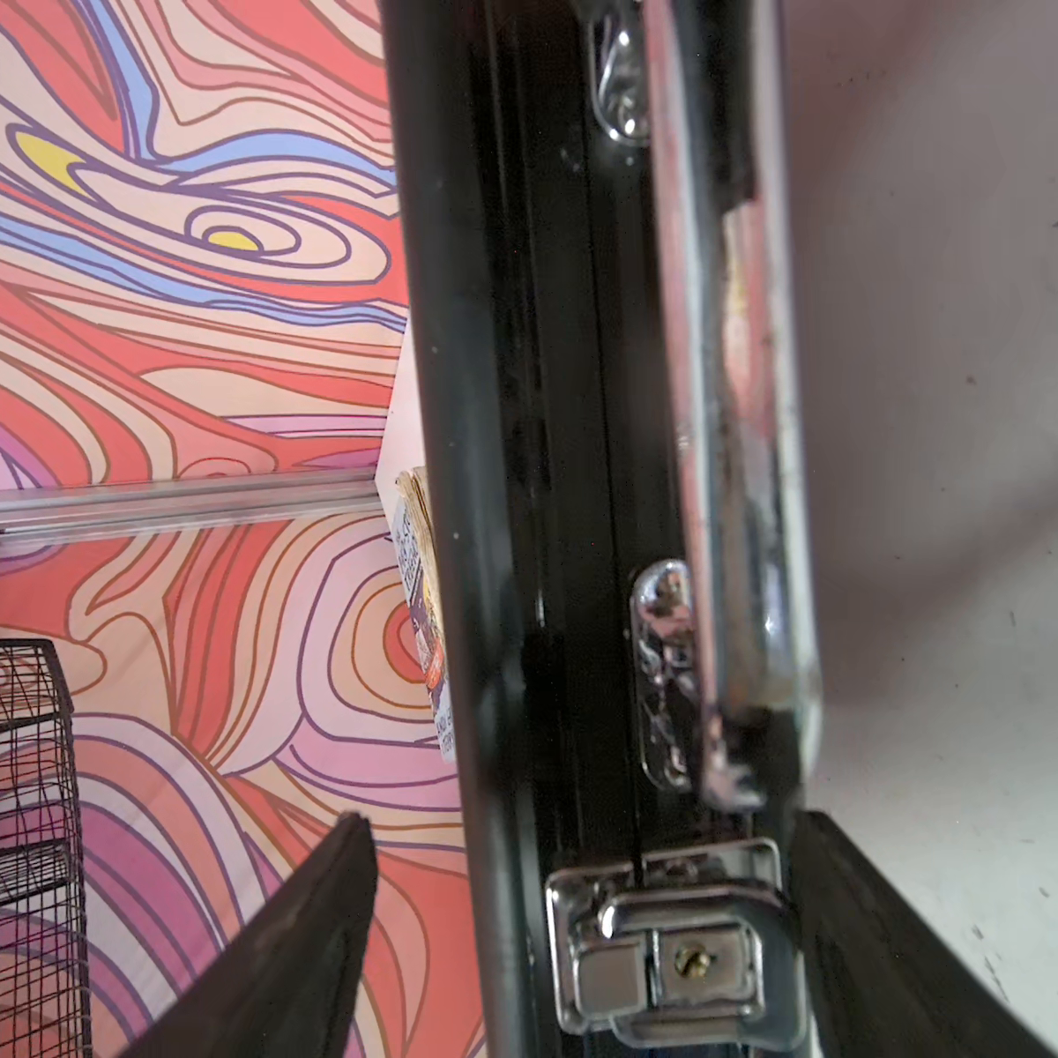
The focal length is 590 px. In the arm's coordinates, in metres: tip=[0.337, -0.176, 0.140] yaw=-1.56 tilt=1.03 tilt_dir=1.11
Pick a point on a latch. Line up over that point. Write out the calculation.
Latch: at (673, 942)
Going straight down, the gripper lands at: (569, 855)
Offset right in the image ≈ 0.017 m
Offset up in the image ≈ -0.005 m
Image right, in the arm's axes = (cos(yaw), sin(yaw)) = (cos(-1.56), sin(-1.56)) = (0.011, -1.000)
Image up, in the arm's axes = (-sin(yaw), cos(yaw)) = (1.000, 0.011)
Move = offset right × image right + offset up × image up = 0.017 × (0.011, -1.000) + (-0.005) × (1.000, 0.011) = (-0.005, -0.017) m
Target = tip + move = (0.337, -0.176) + (-0.005, -0.017) = (0.332, -0.193) m
Distance to move = √((-0.005)² + (-0.017)²) = 0.018 m
Already lined up (within 0.02 m)? 0.018 < 0.02, so yes
